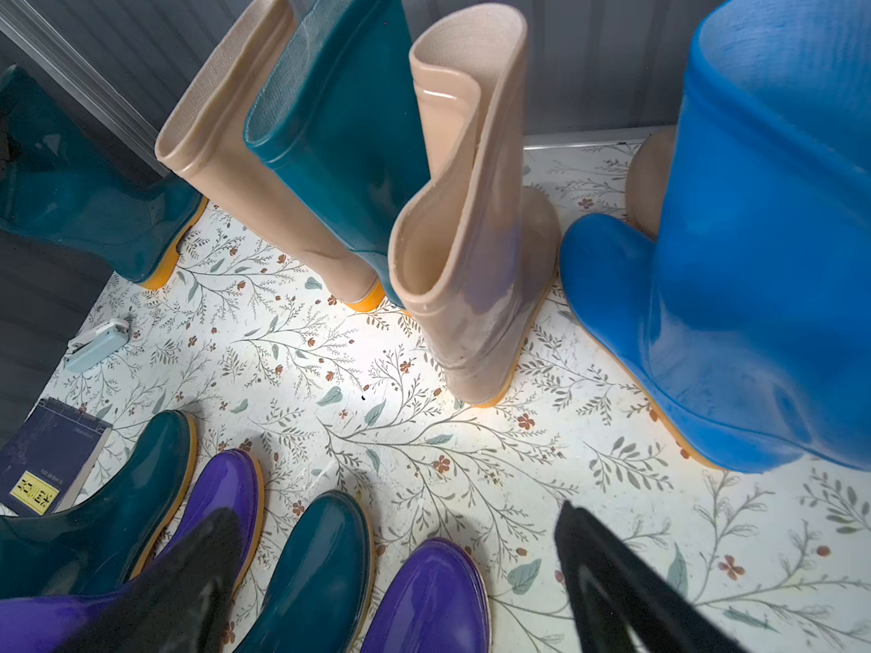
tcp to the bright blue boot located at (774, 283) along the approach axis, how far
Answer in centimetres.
7.2 centimetres
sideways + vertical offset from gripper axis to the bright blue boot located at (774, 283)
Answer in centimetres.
right by 14.3 centimetres and up by 3.6 centimetres
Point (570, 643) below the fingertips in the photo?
yes
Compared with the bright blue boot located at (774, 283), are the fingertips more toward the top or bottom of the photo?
bottom
